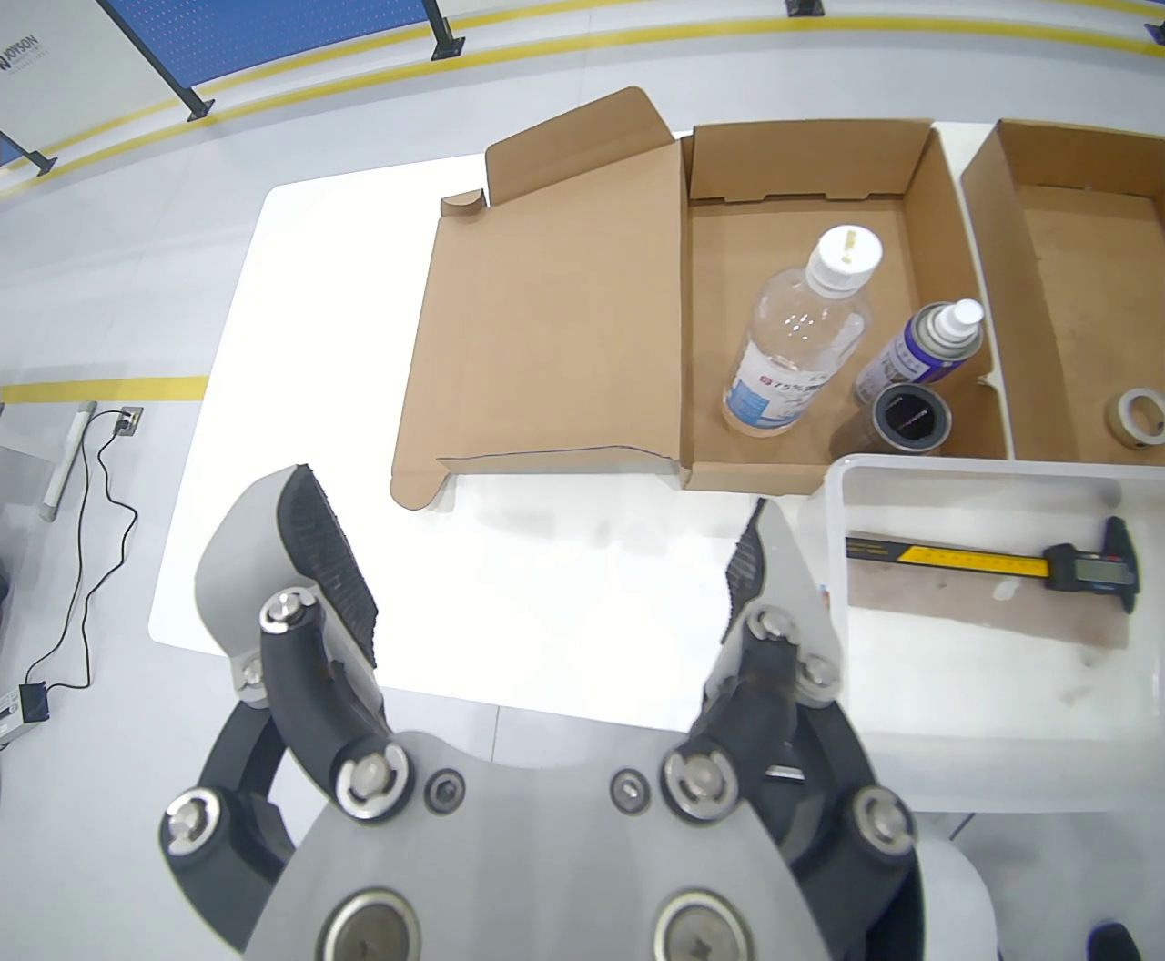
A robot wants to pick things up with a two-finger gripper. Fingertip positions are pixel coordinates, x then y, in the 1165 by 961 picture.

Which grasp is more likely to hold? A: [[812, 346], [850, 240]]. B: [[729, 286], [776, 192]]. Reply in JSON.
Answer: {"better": "A", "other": "misses"}

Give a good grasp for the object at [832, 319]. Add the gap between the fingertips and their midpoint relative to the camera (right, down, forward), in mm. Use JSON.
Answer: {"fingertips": [[752, 280], [899, 313]], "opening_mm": 78, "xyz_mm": [148, -103, 230]}

